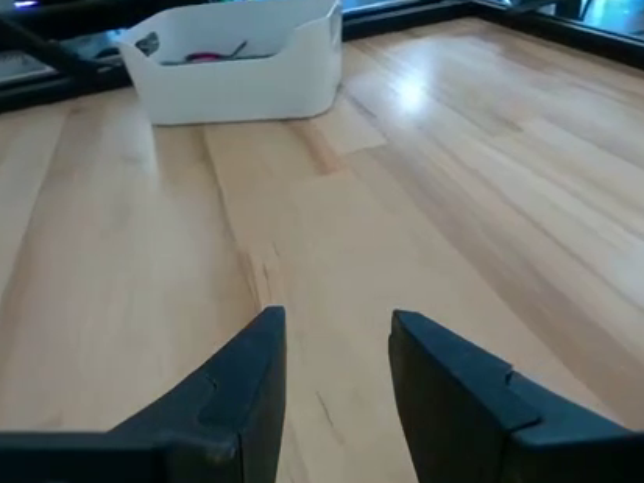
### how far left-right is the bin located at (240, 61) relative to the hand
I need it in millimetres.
Roughly 57 mm to the left for the bin located at (240, 61).

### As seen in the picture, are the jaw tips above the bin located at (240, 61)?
No.

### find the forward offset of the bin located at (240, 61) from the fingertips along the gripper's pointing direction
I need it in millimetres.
Approx. 351 mm.

